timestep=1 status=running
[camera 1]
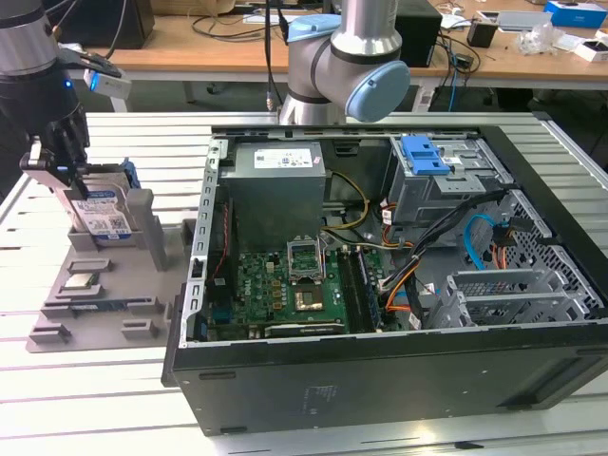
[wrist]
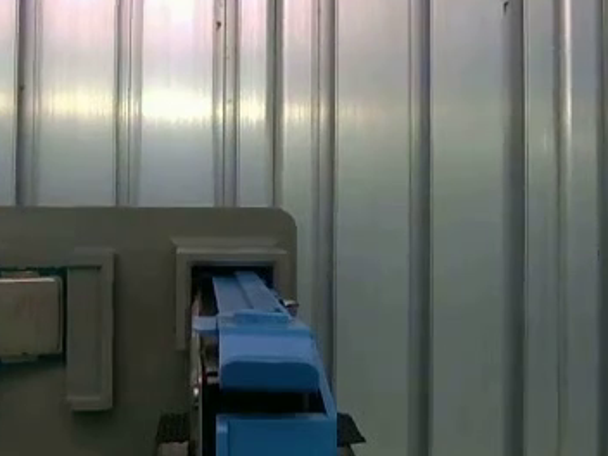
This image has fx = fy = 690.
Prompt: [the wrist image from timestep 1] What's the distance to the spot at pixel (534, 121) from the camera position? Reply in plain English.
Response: It's roughly 300 mm from the lens.

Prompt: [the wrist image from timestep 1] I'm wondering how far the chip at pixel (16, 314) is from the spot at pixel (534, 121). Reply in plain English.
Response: Looks like 224 mm.

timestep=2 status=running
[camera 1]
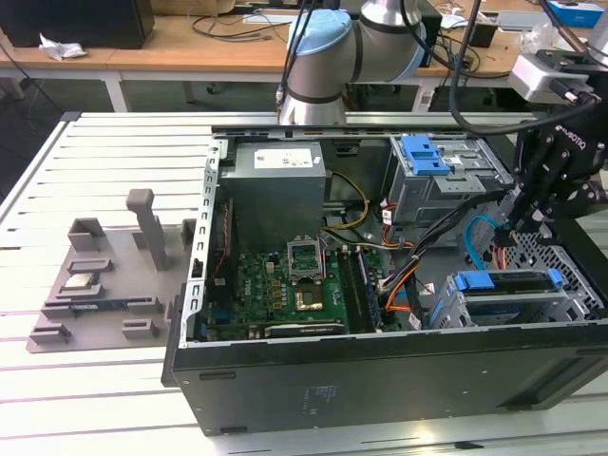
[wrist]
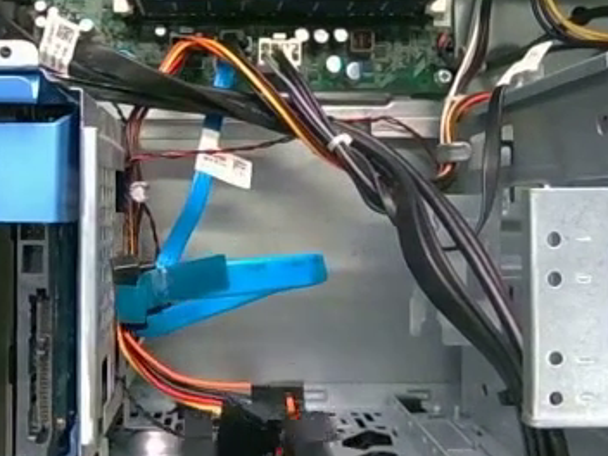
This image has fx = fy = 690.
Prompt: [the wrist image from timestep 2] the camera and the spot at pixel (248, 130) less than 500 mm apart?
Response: Yes

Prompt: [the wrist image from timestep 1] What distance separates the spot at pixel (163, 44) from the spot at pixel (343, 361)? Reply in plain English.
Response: Roughly 148 mm.

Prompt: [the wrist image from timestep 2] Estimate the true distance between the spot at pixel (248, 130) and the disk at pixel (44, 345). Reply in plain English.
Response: It comes to 144 mm.

